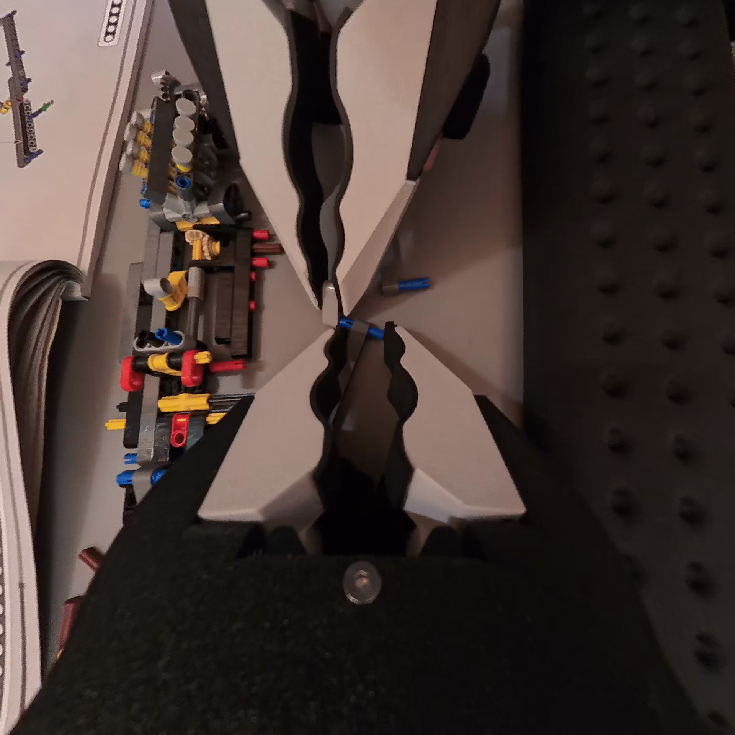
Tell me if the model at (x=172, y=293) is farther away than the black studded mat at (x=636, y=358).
Yep
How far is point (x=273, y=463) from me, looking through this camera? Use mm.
Close to 74 mm.
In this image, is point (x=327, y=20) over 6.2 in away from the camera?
Nope
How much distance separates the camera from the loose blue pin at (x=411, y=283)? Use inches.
The camera is 5.9 in from the loose blue pin at (x=411, y=283).
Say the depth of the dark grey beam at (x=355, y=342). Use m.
About 0.149 m from the camera.
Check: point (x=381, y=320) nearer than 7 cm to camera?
Nope
